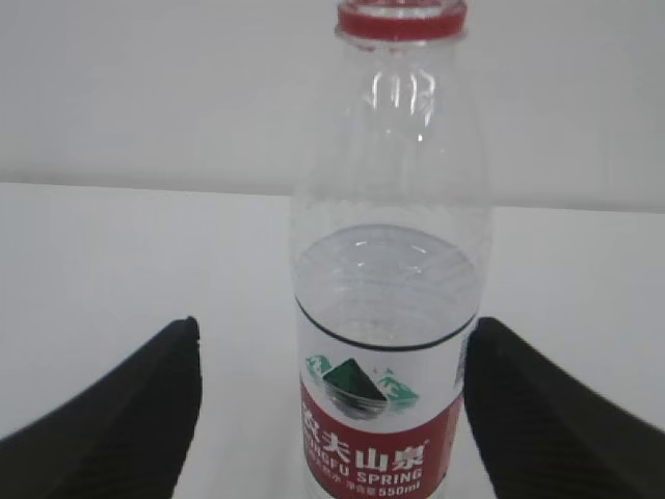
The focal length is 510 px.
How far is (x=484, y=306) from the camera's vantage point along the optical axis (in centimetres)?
33.1

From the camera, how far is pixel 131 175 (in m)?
0.473

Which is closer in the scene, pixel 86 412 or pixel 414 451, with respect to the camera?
pixel 86 412

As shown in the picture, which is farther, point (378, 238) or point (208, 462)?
point (208, 462)

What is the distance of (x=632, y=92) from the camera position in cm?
38.0

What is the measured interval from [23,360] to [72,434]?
269 mm

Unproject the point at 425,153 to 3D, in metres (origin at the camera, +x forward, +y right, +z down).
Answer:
(0.425, 0.076, -0.065)

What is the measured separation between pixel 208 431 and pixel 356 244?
6.51 inches

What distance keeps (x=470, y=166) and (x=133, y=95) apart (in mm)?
287

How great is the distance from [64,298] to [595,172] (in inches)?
16.18

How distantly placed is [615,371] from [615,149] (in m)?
0.199

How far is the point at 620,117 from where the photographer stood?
1.288 feet

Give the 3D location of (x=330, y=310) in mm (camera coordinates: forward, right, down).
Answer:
(150, -1, 23)

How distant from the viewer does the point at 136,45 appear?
40.1 cm

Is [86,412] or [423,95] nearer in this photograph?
[86,412]

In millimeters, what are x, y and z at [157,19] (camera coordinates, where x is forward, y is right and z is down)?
(387, -134, -159)

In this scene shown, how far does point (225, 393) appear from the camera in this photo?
0.903ft

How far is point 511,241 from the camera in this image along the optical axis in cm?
39.1

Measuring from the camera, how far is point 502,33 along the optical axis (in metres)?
0.367

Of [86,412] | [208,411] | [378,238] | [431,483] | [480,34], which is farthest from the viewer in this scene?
[480,34]

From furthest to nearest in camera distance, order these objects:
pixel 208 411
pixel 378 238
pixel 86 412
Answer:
pixel 208 411, pixel 378 238, pixel 86 412

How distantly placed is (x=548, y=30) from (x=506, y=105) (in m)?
0.058

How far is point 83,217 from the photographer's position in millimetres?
424
